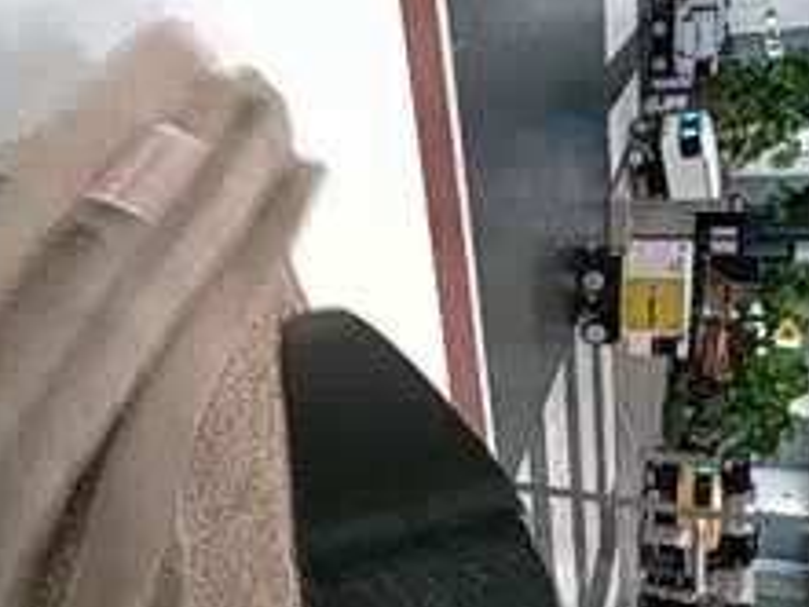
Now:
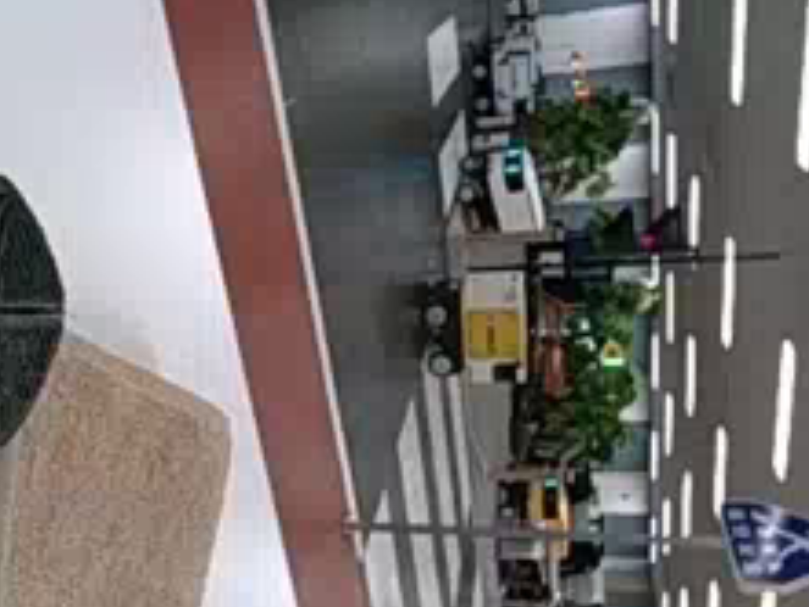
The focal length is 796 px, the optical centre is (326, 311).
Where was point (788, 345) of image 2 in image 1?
out of view
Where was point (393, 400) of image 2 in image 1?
[542, 365]
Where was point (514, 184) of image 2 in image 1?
[689, 150]
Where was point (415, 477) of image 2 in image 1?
[559, 446]
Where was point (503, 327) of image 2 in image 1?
[666, 298]
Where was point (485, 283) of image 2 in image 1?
[649, 251]
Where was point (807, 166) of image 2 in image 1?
out of view
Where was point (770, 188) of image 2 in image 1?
out of view
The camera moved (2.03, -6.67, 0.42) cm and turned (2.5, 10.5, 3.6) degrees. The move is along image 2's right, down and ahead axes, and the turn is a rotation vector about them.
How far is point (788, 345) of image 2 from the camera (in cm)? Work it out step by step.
In image 1: out of view, so can't triangulate
Depth ≈ 618.1 cm
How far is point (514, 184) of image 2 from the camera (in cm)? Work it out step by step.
In image 1: (689, 150)
Lens distortion: small
With the camera's turn undone = (689, 150) rotated by (-2.5, -10.5, -3.6) degrees = (514, 178)
Shift in y = 178 - 184 = -6 px, too small to triangulate
Depth ≈ 723.6 cm
